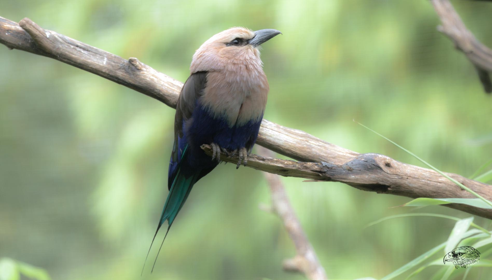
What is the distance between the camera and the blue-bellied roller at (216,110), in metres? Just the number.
0.471

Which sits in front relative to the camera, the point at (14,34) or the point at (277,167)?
point at (277,167)

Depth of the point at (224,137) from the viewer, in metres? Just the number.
0.482

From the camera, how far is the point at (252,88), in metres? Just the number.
0.482

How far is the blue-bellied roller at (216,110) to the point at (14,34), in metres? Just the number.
0.273

